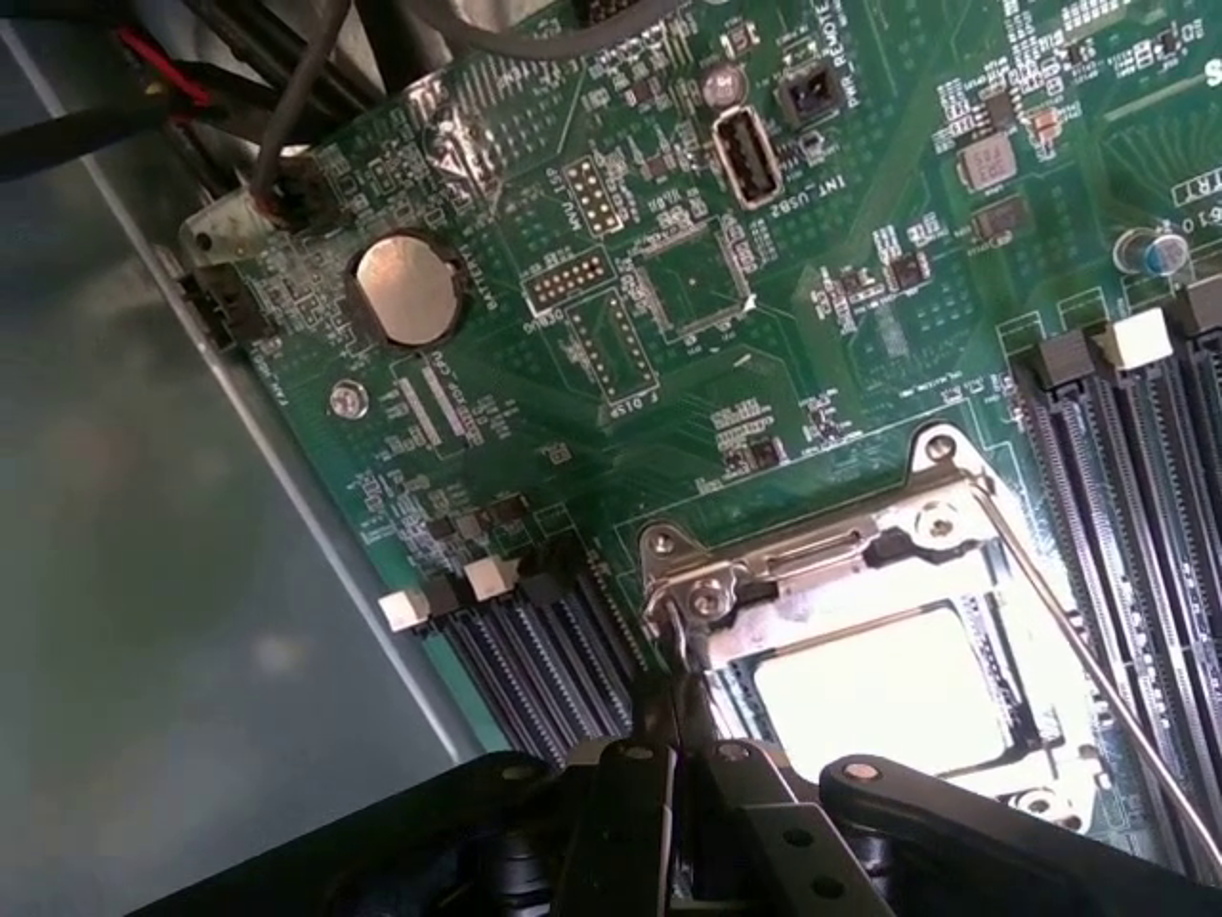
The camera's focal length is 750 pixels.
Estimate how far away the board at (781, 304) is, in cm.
13.7
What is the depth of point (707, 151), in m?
0.127
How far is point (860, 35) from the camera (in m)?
0.117
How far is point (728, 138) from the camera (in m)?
0.115
